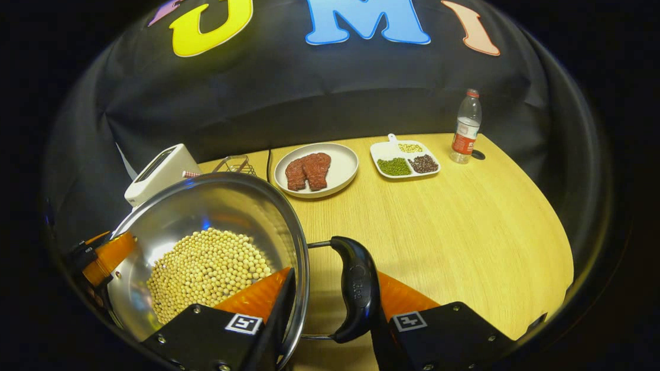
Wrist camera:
Of the two, the spot at (456, 280) and the spot at (239, 72), which one is farther back? Answer in a sentence.
Of the spot at (456, 280) and the spot at (239, 72), the one sitting further away is the spot at (239, 72).
Would you say the spot at (195, 106) lies more than 32 centimeters from where the camera is? Write 1 for yes and 0 for no.
1
Estimate the distance from the camera to the spot at (427, 269). Answer in a sentence.
The z-distance from the camera to the spot at (427, 269) is 23.8 centimeters.
how far apart the spot at (427, 269) and the spot at (456, 280)
Answer in a sentence.
The distance from the spot at (427, 269) to the spot at (456, 280) is 5.8 centimeters.
Find the distance between the spot at (428, 148) and the spot at (239, 72). Answer in a sentence.
The spot at (428, 148) and the spot at (239, 72) sit about 58.5 centimeters from each other.
Need depth of the spot at (331, 57) from the camera. Answer in a sentence.
The spot at (331, 57) sits 38.2 centimeters from the camera.
Does the spot at (428, 148) or the spot at (435, 244) sit farther from the camera? Answer in a sentence.
Of the spot at (428, 148) and the spot at (435, 244), the more distant from the viewpoint is the spot at (428, 148).
